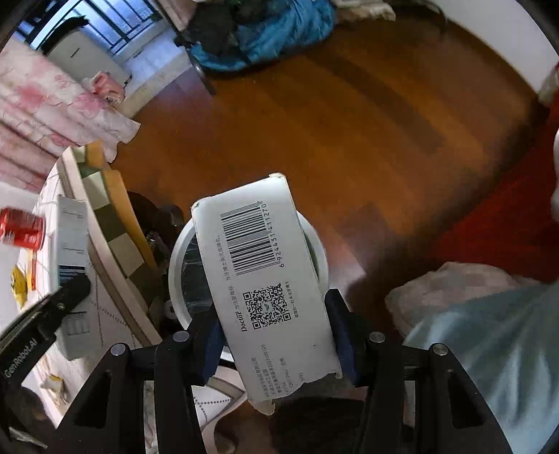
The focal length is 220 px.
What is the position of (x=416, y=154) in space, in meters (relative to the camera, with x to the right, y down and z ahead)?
(0.401, -0.218, 0.543)

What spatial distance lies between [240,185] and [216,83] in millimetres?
536

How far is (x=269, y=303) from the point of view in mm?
94

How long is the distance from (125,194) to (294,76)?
27.44 inches

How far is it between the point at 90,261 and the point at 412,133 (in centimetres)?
83.8

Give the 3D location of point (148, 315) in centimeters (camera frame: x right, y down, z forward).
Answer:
(-24.5, 16.4, 34.2)

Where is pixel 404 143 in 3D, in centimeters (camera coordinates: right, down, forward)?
(37.2, -25.2, 55.7)

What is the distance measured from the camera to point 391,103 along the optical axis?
23.28 inches

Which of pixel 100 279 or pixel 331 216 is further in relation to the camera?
pixel 331 216

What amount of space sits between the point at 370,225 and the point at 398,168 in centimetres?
19.0

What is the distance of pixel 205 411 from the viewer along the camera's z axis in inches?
8.17

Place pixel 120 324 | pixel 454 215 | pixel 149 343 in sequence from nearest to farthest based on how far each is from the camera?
pixel 120 324 → pixel 149 343 → pixel 454 215

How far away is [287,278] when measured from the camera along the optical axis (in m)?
0.10

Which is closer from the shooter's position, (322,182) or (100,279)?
(100,279)

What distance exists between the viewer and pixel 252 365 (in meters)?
0.09

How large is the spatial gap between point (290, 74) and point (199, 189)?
21.71 inches

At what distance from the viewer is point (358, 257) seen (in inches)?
20.84

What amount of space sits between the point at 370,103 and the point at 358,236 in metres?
0.45

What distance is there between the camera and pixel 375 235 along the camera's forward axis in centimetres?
53.1

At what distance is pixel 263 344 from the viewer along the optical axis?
9.0cm

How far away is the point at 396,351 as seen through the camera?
6.2 cm

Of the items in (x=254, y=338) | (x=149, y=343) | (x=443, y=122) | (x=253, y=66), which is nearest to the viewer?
(x=254, y=338)
